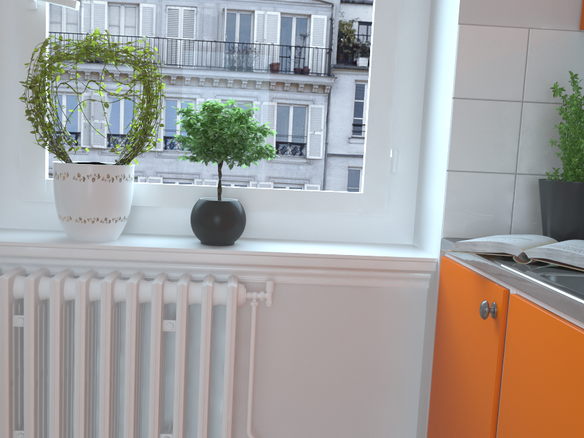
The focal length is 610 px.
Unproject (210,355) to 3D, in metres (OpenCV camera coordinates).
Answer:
(-0.21, 0.35, 1.57)

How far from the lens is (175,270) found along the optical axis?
65.0 inches

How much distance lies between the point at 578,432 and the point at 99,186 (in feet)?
3.96

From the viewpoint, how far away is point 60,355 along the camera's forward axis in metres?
1.54

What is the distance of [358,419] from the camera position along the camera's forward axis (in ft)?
5.74

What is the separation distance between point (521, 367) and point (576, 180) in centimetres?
56

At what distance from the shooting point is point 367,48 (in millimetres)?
1803

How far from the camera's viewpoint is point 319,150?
1.83 metres

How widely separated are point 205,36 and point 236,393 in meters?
1.03

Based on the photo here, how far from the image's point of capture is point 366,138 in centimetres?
182

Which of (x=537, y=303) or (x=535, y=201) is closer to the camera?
(x=537, y=303)

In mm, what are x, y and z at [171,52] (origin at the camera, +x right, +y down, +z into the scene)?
(-350, -484, 1763)

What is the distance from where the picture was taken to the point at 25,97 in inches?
61.8

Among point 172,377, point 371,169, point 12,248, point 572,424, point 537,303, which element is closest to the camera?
point 572,424

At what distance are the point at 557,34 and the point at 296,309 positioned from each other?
1.00m

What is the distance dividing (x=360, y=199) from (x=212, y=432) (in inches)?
31.7

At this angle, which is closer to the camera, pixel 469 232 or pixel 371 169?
pixel 469 232

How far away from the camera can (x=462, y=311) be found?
1.44 metres

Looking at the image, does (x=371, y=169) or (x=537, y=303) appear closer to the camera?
(x=537, y=303)

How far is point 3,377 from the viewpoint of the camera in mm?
1526

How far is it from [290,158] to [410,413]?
823mm

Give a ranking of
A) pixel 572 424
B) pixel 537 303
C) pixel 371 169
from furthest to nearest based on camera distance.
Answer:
pixel 371 169
pixel 537 303
pixel 572 424

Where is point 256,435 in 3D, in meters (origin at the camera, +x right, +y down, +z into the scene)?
(-0.10, 0.62, 1.73)
